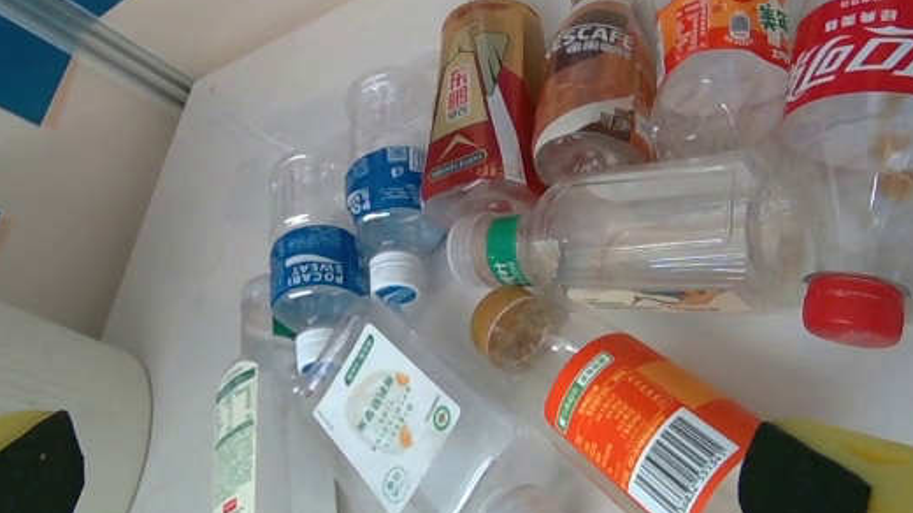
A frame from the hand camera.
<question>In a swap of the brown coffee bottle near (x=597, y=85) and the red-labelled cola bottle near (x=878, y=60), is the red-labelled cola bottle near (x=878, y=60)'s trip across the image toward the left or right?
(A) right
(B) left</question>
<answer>(B) left</answer>
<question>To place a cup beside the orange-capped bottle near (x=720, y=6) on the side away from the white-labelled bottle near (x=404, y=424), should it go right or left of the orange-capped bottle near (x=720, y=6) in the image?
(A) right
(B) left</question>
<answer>(A) right</answer>
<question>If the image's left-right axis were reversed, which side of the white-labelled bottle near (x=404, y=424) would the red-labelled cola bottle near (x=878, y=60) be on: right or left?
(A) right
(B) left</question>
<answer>(B) left</answer>
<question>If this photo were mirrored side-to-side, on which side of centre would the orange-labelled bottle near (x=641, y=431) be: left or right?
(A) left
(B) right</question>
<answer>(A) left</answer>
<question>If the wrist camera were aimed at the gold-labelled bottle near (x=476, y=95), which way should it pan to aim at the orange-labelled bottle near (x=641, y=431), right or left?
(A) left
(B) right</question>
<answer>(B) right</answer>
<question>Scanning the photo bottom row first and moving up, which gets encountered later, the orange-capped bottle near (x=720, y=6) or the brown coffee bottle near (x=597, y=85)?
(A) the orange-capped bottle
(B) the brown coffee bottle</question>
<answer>(A) the orange-capped bottle</answer>
